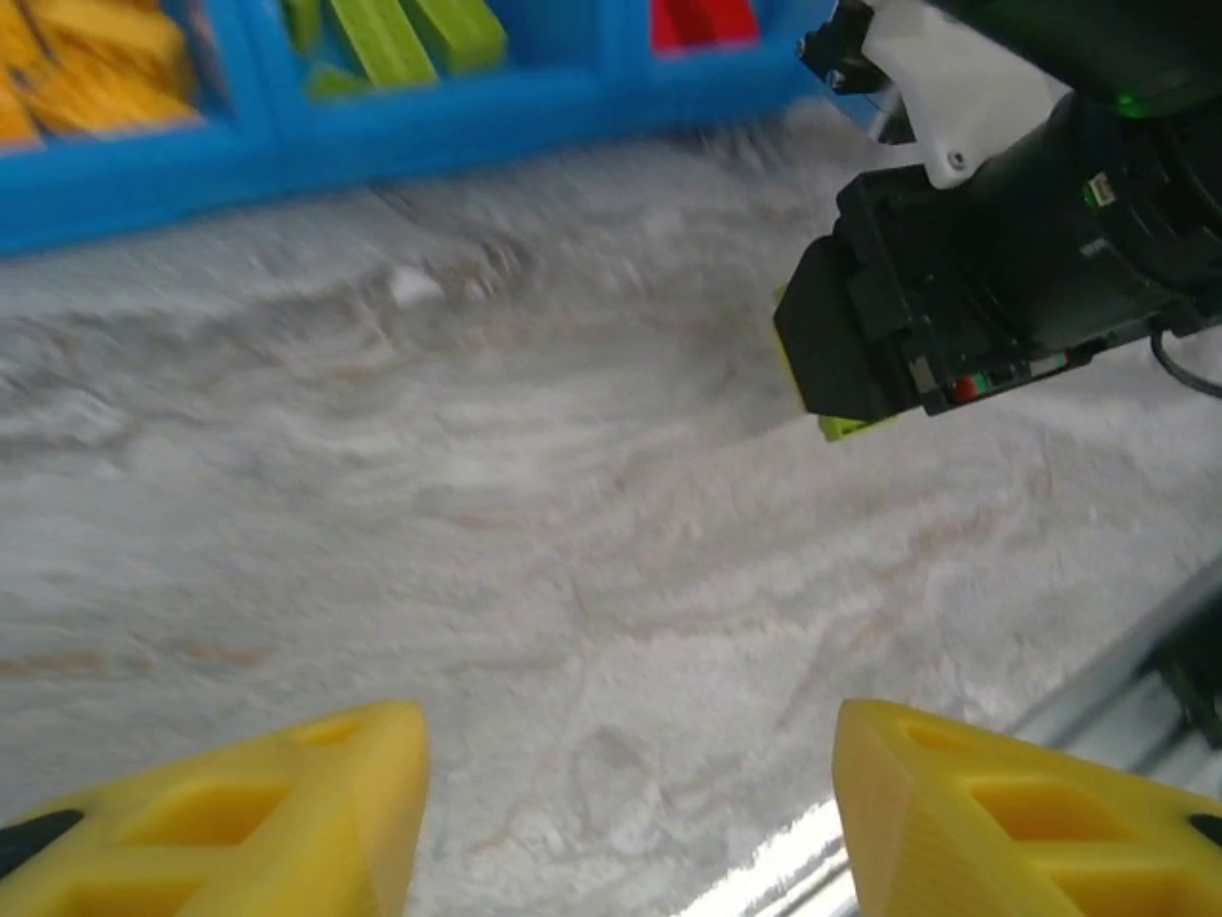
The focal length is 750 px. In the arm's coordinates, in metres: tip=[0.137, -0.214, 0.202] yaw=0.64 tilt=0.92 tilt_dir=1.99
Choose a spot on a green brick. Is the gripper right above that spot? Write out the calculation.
Green brick: pixel (464, 39)
Spot straight below the gripper: (478, 789)
Gap right in the picture: about -0.039 m
Gap up in the picture: about 0.338 m
Picture right, in the arm's axes = (cos(yaw), sin(yaw)) = (cos(0.64), sin(0.64)) = (0.802, 0.597)
Picture up, in the arm's axes = (-sin(yaw), cos(yaw)) = (-0.597, 0.802)
Move = gap right * picture right + gap up * picture up = -0.039 * (0.802, 0.597) + 0.338 * (-0.597, 0.802) = (-0.233, 0.248) m
Goal = tip + move = (0.137, -0.214) + (-0.233, 0.248) = (-0.096, 0.034) m
Length of the move = sqrt((-0.233)^2 + 0.248^2) = 0.340 m
Lined up (within 0.02 m)? 0.340 >= 0.02, so no
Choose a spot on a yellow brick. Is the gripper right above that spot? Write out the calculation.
Yellow brick: pixel (142, 42)
Spot straight below the gripper: (478, 789)
Gap right in the picture: about -0.164 m
Gap up in the picture: about 0.275 m
Picture right, in the arm's axes = (cos(yaw), sin(yaw)) = (cos(0.64), sin(0.64)) = (0.802, 0.597)
Picture up, in the arm's axes = (-sin(yaw), cos(yaw)) = (-0.597, 0.802)
Move = gap right * picture right + gap up * picture up = -0.164 * (0.802, 0.597) + 0.275 * (-0.597, 0.802) = (-0.296, 0.123) m
Goal = tip + move = (0.137, -0.214) + (-0.296, 0.123) = (-0.159, -0.091) m
Length of the move = sqrt((-0.296)^2 + 0.123^2) = 0.321 m
Lined up (within 0.02 m)? 0.321 >= 0.02, so no
